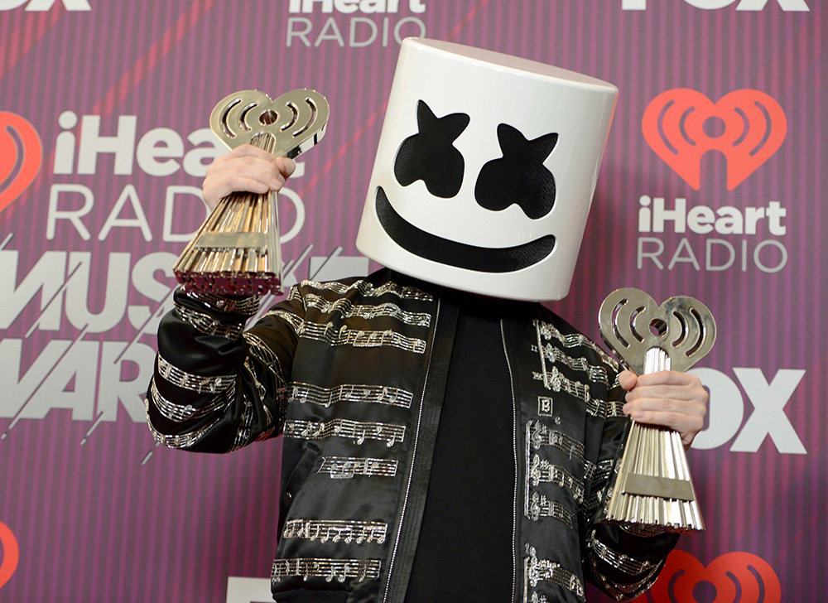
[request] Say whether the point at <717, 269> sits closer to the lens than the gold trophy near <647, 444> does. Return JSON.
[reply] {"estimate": false}
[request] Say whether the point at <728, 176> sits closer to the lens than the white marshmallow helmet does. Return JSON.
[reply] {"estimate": false}
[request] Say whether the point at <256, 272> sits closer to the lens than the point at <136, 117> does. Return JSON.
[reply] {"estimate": true}
